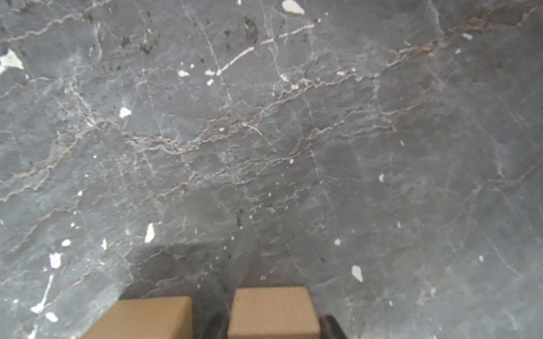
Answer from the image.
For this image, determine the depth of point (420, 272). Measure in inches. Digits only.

4.6

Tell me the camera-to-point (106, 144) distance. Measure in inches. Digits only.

4.4

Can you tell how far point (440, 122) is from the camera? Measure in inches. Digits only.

4.6

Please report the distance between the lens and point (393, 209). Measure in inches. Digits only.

4.6

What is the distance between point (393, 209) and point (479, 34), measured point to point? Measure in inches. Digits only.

3.1

